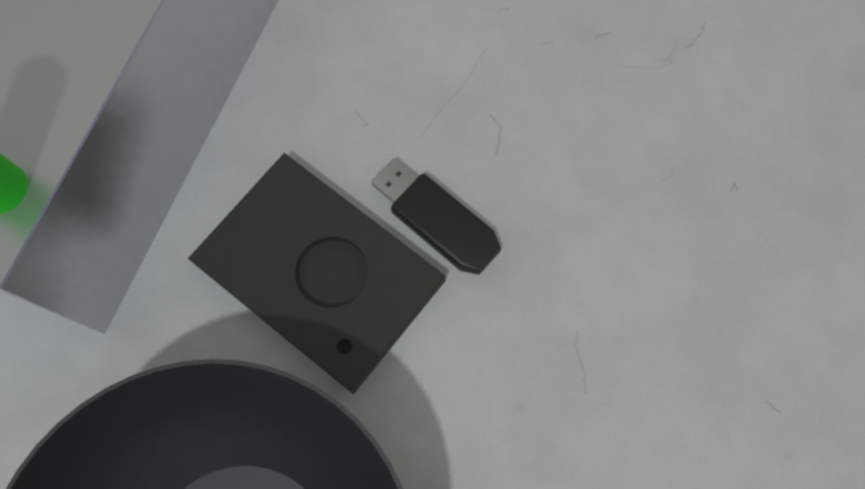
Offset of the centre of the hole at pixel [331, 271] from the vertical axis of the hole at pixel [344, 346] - 2.6cm
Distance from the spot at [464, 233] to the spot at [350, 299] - 4.5cm
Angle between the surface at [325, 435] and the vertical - 36°
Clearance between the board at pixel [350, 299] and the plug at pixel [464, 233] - 0.6cm
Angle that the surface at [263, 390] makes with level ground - 65°
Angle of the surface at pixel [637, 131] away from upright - 90°
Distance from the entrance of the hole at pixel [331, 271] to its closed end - 0.5cm
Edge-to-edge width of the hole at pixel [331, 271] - 2.5cm
